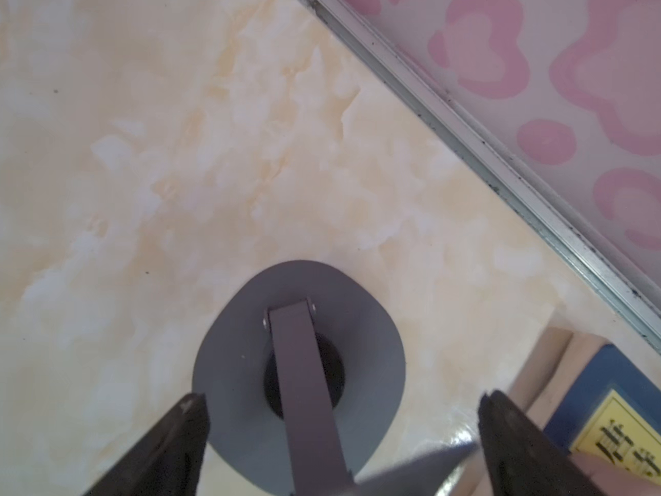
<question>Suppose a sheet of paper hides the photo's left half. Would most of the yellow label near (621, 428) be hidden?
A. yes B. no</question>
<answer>B</answer>
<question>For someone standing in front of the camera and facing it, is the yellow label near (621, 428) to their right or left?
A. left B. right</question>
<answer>A</answer>
